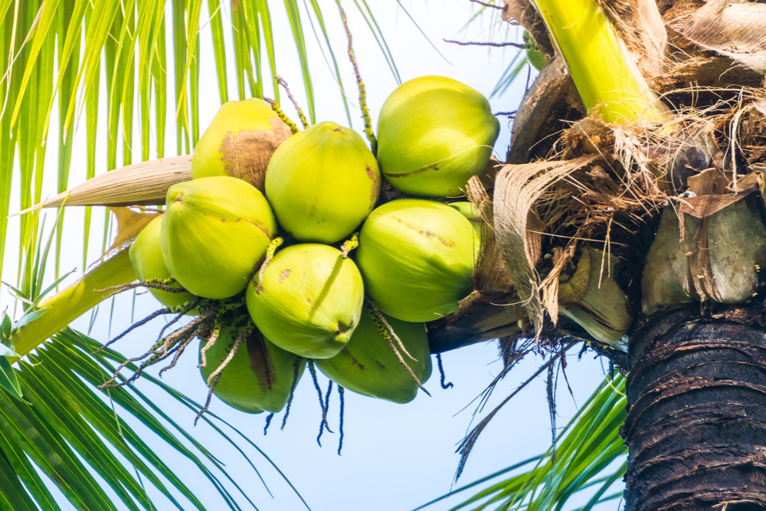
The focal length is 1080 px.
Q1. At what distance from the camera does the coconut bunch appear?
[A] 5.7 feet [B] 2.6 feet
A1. A

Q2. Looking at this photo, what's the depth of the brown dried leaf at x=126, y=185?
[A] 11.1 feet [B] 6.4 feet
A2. B

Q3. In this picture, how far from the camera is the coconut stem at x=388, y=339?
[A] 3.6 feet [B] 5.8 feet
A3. B

